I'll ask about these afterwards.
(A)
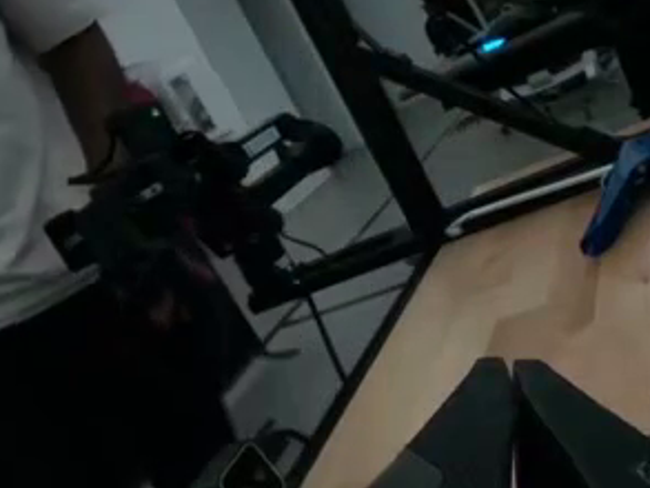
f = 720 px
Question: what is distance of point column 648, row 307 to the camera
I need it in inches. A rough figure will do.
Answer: 18 inches

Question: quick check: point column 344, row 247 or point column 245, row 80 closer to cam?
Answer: point column 344, row 247

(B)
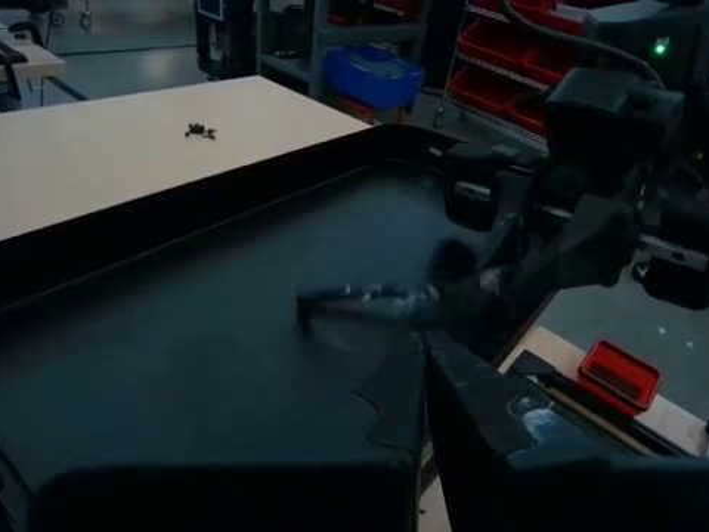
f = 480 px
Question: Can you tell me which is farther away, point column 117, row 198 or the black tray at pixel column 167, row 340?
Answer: point column 117, row 198

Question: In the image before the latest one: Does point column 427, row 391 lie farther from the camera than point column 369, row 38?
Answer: no

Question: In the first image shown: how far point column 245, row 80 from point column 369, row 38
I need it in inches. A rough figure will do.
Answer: 181 inches

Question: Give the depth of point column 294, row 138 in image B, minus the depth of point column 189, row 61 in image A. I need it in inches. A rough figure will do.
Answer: -141 inches

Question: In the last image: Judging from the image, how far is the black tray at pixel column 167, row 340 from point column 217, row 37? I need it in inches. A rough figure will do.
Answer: 153 inches

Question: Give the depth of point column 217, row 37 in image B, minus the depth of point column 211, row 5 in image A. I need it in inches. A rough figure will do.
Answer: -63 inches

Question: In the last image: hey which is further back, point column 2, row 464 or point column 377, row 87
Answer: point column 377, row 87

